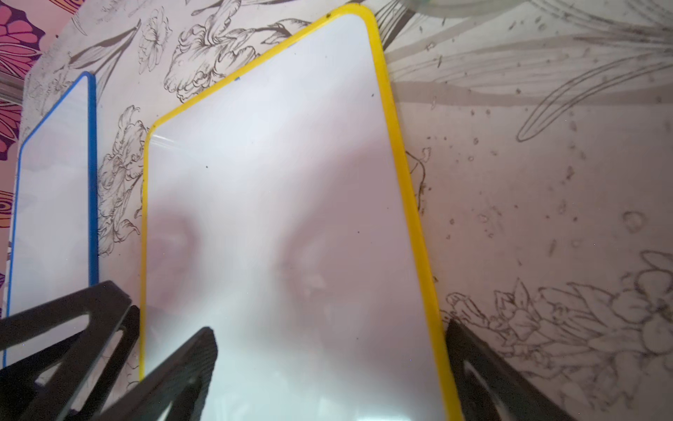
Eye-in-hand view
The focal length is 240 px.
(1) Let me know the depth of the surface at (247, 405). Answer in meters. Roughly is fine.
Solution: around 0.14 meters
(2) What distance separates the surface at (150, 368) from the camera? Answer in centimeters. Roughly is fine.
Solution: around 18 centimeters
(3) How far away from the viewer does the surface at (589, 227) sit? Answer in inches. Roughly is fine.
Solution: around 3 inches
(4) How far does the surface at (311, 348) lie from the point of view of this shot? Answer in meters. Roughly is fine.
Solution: around 0.12 meters
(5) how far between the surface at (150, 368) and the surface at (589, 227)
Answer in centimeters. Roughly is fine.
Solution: around 27 centimeters
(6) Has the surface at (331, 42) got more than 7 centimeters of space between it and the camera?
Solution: yep
